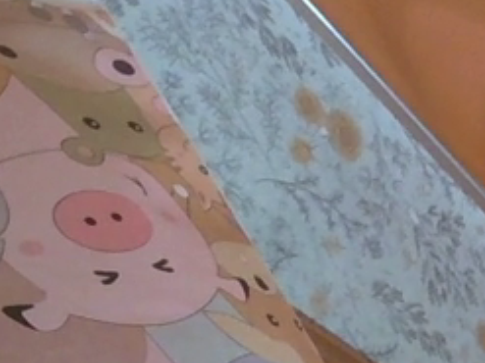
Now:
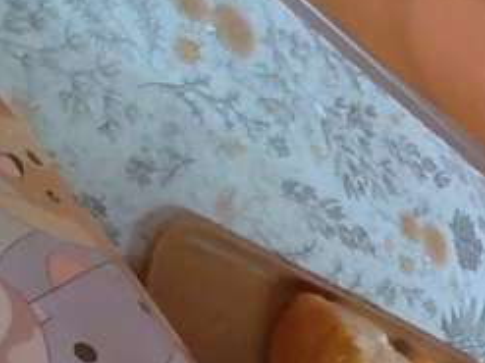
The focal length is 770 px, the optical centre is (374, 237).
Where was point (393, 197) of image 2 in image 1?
[473, 306]
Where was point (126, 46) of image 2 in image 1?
[249, 142]
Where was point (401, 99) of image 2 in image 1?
out of view
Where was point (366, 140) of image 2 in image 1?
[452, 248]
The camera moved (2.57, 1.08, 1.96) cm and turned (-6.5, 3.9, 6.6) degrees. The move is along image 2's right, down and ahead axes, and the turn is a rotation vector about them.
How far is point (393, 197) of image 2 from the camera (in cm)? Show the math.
Same point in image 1: (473, 306)
Lens distortion: small
Corrected for the turn = (473, 306) rotated by (6.5, -3.9, -6.6) degrees = (422, 210)
Parallax in x = 422 - 393 = 29 px
Pixels from centre = 422 - 374 = 48 px
Depth = (focal length · move right - pixels from centre · move ahead) / parallax = (770 · 2.57 - 48 · 1.96) / 29 = (1978.9 - 94.08) / 29 = 1884.82 / 29 = 65.0 cm
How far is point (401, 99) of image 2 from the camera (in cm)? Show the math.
Same point in image 1: out of view, so can't triangulate
Estimated depth ≈ 71.4 cm
